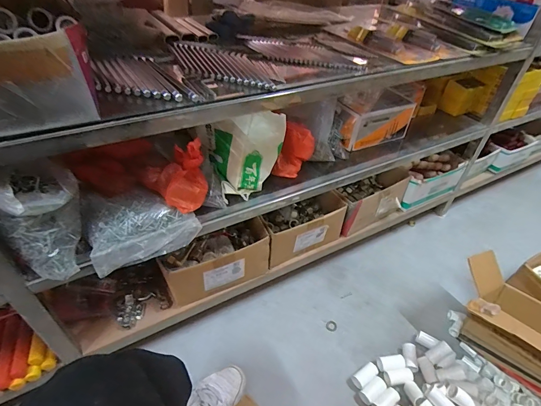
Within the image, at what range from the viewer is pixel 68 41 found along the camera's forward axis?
1.030 ft

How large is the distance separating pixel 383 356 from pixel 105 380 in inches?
24.68

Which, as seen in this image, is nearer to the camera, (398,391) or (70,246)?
(70,246)

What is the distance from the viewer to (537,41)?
70.7 centimetres

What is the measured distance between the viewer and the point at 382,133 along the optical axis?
756 mm

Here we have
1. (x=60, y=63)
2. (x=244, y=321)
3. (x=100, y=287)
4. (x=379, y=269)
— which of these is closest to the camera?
(x=60, y=63)

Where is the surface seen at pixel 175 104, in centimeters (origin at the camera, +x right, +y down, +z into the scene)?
(-12.4, -12.8, 41.7)

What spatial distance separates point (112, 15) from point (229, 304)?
0.641m

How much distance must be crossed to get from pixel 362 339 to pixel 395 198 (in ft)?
1.229

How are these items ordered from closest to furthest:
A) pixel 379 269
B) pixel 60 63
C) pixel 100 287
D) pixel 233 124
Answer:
pixel 60 63 → pixel 233 124 → pixel 100 287 → pixel 379 269

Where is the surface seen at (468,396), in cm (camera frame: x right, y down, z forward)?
(38.1, 37.2, 61.3)

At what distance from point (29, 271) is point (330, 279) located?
673 mm

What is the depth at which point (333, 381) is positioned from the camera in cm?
68.9

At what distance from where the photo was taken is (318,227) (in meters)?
0.748

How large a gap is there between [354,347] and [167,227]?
1.692ft

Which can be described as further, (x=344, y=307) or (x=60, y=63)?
(x=344, y=307)

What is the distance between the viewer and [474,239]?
1.027m

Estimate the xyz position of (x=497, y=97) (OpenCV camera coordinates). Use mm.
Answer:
(573, -267, 806)

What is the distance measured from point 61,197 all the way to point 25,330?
348mm

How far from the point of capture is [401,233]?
3.354 ft

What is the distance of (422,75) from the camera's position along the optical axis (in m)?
0.573

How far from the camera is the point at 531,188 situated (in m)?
1.187
